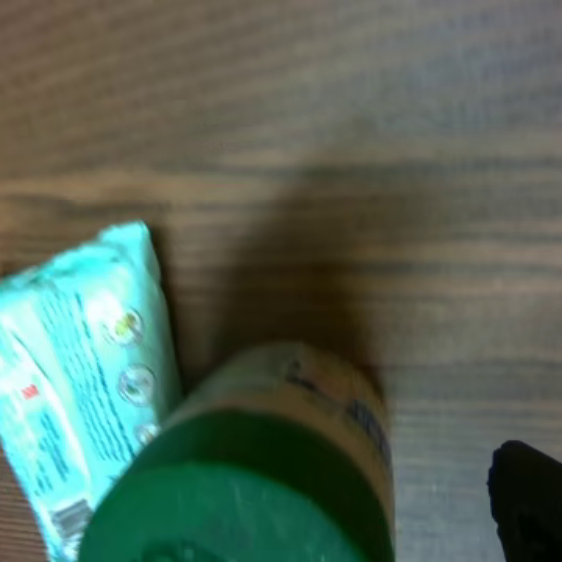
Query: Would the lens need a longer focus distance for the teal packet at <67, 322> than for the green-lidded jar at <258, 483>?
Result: yes
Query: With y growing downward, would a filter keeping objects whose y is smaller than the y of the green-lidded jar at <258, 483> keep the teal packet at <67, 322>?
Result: yes
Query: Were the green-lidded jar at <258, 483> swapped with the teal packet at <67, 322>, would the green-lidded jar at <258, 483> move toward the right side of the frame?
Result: no
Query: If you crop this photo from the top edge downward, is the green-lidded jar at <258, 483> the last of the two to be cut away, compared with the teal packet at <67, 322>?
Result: yes
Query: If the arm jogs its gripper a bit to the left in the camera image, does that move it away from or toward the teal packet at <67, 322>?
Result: toward
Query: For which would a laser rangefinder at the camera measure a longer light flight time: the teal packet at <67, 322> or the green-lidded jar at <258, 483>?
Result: the teal packet
